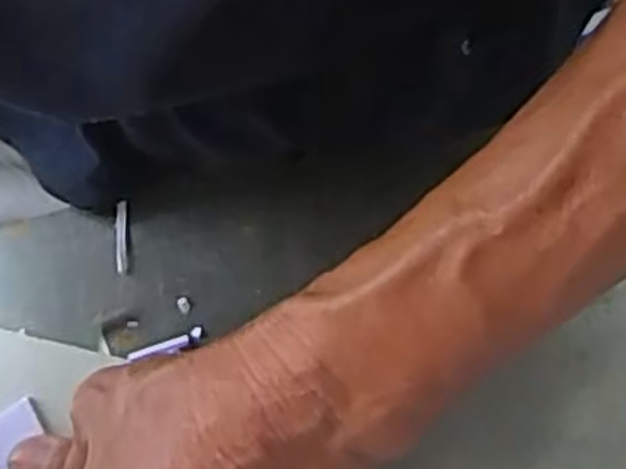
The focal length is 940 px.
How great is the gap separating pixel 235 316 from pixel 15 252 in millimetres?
93

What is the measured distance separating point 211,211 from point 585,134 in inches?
7.35

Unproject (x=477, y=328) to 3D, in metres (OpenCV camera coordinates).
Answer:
(0.045, 0.025, 0.254)

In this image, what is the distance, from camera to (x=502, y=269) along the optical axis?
0.817ft

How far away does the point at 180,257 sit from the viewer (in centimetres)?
38.2

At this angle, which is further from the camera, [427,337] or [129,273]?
[129,273]

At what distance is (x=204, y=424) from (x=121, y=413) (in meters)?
0.03

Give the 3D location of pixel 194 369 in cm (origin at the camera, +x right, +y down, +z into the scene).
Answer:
(-3.5, 3.9, 27.7)

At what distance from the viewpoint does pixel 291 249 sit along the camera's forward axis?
382 mm

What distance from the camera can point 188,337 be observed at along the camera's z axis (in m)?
0.36

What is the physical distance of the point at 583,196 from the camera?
24.4cm

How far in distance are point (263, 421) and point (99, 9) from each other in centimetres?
12.0

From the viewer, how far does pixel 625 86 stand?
0.24 m

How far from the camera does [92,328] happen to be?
368 mm

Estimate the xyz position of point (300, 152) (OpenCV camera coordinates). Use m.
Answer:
(-0.005, -0.031, 0.358)

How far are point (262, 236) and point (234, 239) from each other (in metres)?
0.01

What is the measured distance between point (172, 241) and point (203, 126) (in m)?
0.08

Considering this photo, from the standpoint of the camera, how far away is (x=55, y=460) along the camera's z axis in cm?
32.8

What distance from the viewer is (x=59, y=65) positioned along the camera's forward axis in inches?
10.27
